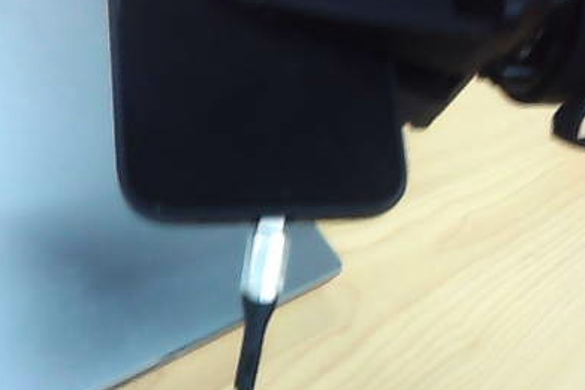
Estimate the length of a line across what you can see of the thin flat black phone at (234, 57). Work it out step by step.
Physical size ≈ 6.9 cm
Edges: (113, 62), (361, 52)
Size in the image = √((361 − 113)² + (62 − 52)²) = 248 px
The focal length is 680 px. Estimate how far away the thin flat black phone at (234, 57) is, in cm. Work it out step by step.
Distance = focal length × physical size ÷ size in the image = 680 × 6.9 ÷ 248 = 18.9 cm
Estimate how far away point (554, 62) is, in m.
0.210
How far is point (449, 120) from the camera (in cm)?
49.7
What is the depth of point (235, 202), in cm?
17.9
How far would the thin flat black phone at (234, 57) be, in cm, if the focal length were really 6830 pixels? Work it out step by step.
Distance = focal length × physical size ÷ size in the image = 6830 × 6.9 ÷ 248 = 190.0 cm
